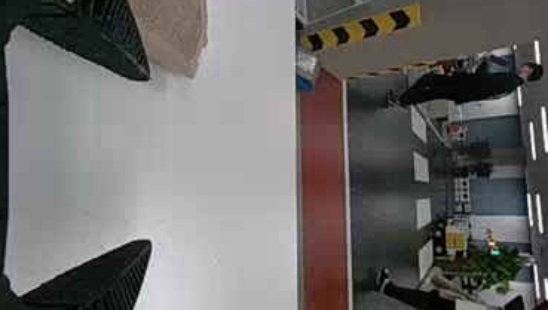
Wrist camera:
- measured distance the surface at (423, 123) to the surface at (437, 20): 6359 mm
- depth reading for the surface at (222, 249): 331 mm
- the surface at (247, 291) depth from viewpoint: 358 mm
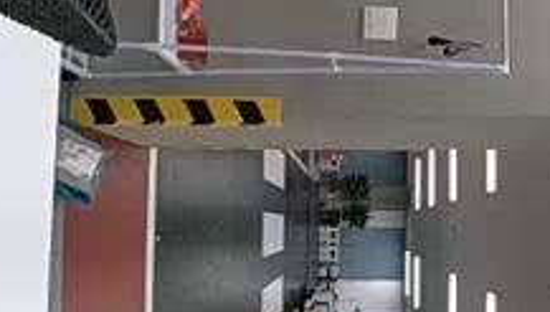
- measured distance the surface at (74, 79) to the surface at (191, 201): 1817 mm
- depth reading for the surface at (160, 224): 3278 mm
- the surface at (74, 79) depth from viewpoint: 2169 mm
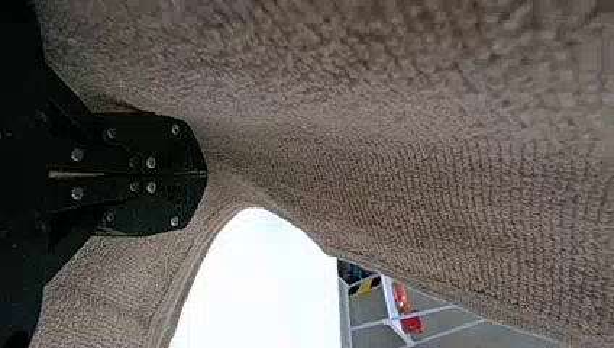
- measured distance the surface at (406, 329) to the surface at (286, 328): 1644 mm
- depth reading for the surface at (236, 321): 276 mm
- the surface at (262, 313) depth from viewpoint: 304 mm
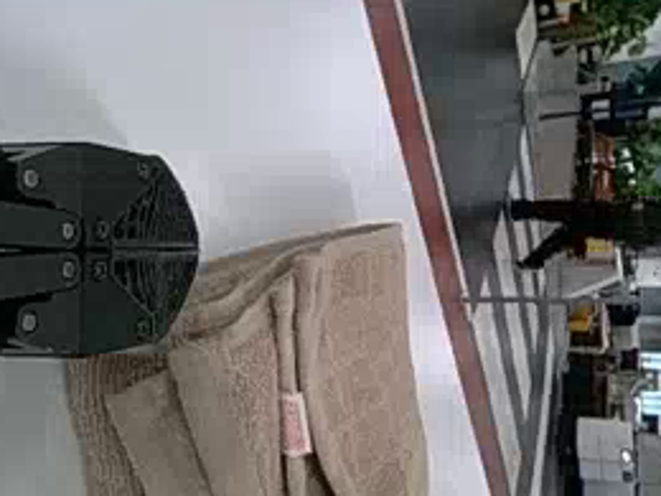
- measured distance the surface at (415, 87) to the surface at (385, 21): 465 mm
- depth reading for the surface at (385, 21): 2739 mm
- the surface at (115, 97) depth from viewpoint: 225 mm
